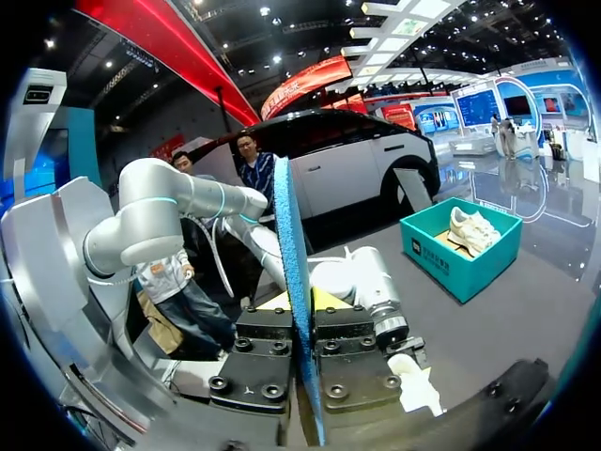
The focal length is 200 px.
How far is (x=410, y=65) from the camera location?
495.3 cm

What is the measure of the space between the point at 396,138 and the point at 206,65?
5.28m

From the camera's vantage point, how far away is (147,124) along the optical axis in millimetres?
4468

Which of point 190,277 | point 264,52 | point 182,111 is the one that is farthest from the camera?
point 182,111

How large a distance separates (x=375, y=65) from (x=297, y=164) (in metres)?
5.80

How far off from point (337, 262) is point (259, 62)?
647.3 cm

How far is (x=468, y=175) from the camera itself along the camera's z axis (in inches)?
150.10

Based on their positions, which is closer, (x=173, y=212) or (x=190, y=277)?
(x=173, y=212)

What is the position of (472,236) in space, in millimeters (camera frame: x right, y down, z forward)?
(557, 66, 484)

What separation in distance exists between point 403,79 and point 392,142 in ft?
17.62

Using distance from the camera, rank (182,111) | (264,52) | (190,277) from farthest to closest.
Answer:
(182,111) → (264,52) → (190,277)

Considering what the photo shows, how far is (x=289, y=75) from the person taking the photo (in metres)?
4.99

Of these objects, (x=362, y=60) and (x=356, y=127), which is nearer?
(x=356, y=127)

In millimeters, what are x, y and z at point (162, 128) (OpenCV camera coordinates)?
(-4492, -2794, 4667)

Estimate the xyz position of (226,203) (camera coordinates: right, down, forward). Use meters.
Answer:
(-0.211, -0.035, 0.509)

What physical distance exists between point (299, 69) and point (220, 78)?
2.42 m

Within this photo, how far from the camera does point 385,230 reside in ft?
3.15

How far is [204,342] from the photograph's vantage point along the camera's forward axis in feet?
3.84

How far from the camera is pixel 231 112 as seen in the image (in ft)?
16.65

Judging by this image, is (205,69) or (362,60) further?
(362,60)

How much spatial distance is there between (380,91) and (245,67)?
4.50m

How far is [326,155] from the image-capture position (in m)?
2.51

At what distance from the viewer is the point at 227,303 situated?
2.13m
